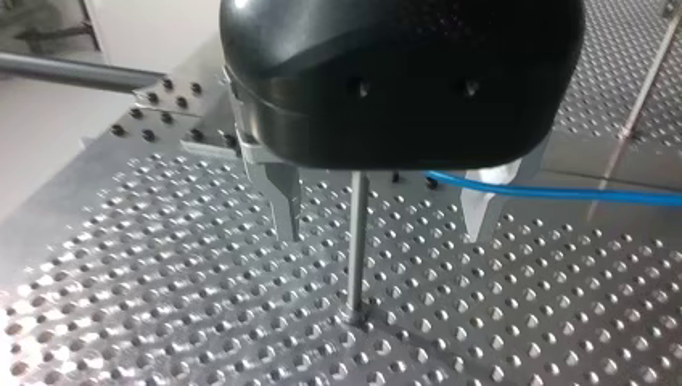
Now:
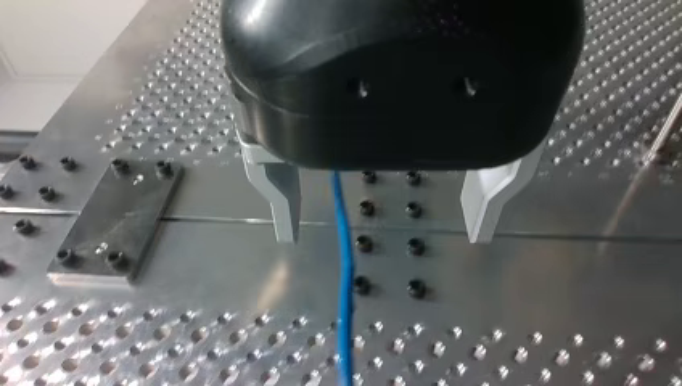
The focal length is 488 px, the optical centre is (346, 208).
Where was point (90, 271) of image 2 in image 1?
[212, 143]
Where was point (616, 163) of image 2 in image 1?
[599, 134]
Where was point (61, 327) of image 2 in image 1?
[191, 170]
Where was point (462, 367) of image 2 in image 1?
[455, 223]
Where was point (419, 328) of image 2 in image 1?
[429, 202]
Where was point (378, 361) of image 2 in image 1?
[398, 213]
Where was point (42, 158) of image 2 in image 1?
[179, 84]
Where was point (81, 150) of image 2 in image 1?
[206, 83]
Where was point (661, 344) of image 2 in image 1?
[600, 232]
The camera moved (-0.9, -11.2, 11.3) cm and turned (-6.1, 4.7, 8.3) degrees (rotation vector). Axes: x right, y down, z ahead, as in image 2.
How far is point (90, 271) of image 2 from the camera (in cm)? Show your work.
Same point in image 1: (212, 143)
Lens distortion: small
With the camera's turn undone = (212, 143) rotated by (6.1, -4.7, -8.3) degrees = (153, 111)
Shift in y = 111 - 271 = -160 px
Pixels from centre = 111 - 208 = -97 px
Depth = (focal length * move down - pixels from centre * move ahead) / shift = (488 * (-11.2) - (-97) * 11.3) / (-160) = (-5465.6 - (-1096.1)) / (-160) = -4369.5 / (-160) = 27.3 cm
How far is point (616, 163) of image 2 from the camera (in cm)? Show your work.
Same point in image 1: (599, 134)
Lens distortion: small
With the camera's turn undone = (599, 134) rotated by (6.1, -4.7, -8.3) degrees = (539, 51)
Shift in y = 51 - 163 = -112 px
Pixels from centre = 51 - 208 = -157 px
Depth = (focal length * move down - pixels from centre * move ahead) / shift = (488 * (-11.2) - (-157) * 11.3) / (-112) = (-5465.6 - (-1774.1)) / (-112) = -3691.5 / (-112) = 33.0 cm
